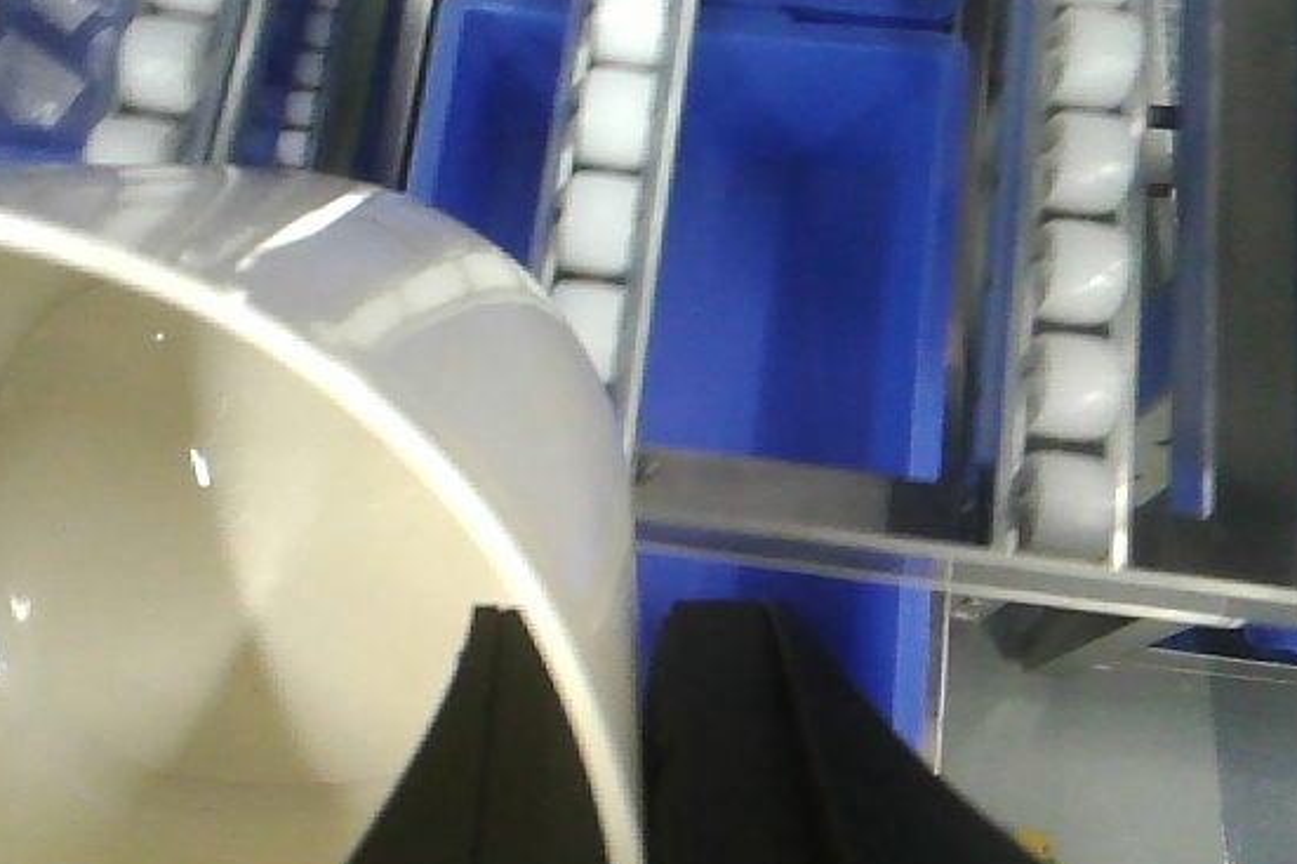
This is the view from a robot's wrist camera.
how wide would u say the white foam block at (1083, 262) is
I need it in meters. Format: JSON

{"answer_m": 0.027}

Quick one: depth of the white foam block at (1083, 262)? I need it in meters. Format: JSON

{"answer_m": 0.347}

